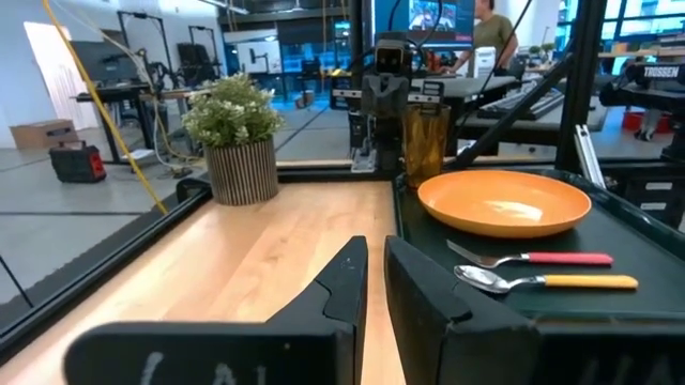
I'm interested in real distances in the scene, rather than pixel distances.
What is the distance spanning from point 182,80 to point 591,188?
513.4 cm

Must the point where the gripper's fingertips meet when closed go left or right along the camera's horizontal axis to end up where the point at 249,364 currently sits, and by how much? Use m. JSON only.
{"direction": "left", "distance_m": 0.020}

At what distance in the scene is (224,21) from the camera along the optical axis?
5083mm

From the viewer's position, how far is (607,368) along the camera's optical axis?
0.036m

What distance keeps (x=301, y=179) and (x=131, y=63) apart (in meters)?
4.579

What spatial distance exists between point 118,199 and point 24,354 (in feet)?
11.293

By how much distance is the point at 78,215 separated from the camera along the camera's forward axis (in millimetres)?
2921

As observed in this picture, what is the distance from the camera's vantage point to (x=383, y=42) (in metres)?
0.578

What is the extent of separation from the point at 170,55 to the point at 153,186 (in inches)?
97.09

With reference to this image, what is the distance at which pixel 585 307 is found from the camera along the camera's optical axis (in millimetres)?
339

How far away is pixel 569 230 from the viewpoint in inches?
19.17

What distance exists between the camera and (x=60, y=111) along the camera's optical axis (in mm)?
4854

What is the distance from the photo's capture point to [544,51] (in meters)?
4.267

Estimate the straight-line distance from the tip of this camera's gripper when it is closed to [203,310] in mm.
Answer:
327

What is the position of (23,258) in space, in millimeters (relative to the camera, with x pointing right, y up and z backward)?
(-2143, -411, -2279)

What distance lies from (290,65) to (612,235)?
526.6 centimetres

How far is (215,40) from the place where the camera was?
5119 mm

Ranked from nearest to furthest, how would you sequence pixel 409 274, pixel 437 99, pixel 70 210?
pixel 409 274 < pixel 437 99 < pixel 70 210

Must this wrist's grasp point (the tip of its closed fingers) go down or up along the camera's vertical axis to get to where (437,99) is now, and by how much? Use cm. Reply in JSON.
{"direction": "up", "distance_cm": 17.5}

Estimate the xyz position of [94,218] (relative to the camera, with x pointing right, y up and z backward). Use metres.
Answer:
(-2.068, -0.184, -2.829)

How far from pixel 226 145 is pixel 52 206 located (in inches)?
139.56

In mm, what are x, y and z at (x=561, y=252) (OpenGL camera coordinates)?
(273, -72, -435)

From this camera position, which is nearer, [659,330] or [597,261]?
[659,330]

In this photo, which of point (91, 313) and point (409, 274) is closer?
point (409, 274)

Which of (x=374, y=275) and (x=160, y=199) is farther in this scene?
(x=160, y=199)

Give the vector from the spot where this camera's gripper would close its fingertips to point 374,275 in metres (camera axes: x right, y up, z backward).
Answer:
(0.024, -0.076, -0.308)

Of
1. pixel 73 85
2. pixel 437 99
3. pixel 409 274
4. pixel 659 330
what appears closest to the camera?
pixel 659 330
